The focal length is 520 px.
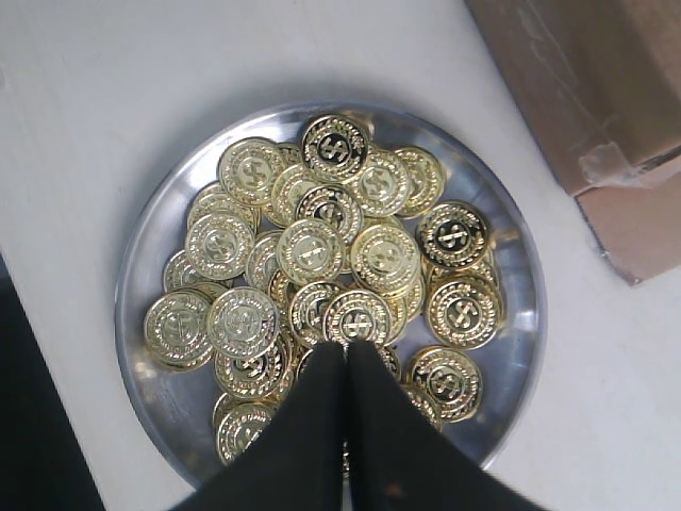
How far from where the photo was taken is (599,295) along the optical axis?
10.16 inches

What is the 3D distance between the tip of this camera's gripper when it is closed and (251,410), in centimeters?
14.3

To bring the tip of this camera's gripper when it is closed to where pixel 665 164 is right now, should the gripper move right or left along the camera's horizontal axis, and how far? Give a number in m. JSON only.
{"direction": "right", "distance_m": 0.112}

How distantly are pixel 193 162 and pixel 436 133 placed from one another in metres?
0.121

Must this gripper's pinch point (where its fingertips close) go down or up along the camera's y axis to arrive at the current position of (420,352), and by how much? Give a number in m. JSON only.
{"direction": "down", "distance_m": 0.023}

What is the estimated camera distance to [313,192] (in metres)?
0.260

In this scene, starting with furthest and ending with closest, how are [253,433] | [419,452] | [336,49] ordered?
[336,49]
[253,433]
[419,452]

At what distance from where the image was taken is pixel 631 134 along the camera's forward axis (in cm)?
18.7

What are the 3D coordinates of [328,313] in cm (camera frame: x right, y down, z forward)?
(-0.5, 3.7, 25.0)

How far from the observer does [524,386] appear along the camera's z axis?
24.5 centimetres

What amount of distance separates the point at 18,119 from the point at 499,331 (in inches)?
10.49

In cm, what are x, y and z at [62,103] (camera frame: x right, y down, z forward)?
(-14.4, -6.8, 27.6)

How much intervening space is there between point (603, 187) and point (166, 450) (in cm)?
24.1

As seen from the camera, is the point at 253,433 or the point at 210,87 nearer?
the point at 253,433

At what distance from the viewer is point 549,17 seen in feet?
0.667

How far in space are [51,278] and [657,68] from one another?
273 mm

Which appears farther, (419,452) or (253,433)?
(253,433)

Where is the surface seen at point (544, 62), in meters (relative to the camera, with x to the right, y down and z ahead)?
(0.086, -0.073, 0.222)

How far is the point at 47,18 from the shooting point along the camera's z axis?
0.281m

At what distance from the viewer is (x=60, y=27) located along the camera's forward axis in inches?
11.03

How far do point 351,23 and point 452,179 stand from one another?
9.7 cm

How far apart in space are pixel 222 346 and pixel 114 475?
8.3 cm

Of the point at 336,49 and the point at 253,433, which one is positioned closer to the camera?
the point at 253,433

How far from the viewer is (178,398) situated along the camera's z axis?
0.251 m

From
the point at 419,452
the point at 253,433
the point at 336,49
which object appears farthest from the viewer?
the point at 336,49

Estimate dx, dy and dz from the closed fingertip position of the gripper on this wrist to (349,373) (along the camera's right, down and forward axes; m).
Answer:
(0.001, -0.008, -0.021)

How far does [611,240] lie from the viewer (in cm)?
25.8
